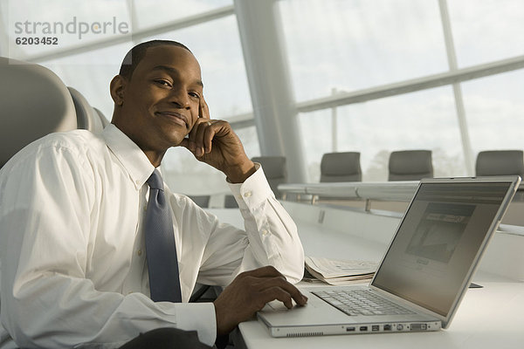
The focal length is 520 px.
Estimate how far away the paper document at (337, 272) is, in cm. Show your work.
Edge pixels: (305, 263), (378, 269)
Real size ≈ 20.5 cm
Size in pixels = √((378 - 305)² + (269 - 263)²) = 73 px
Depth = focal length × real size / size in pixels = 520 × 20.5 / 73 = 146.0 cm
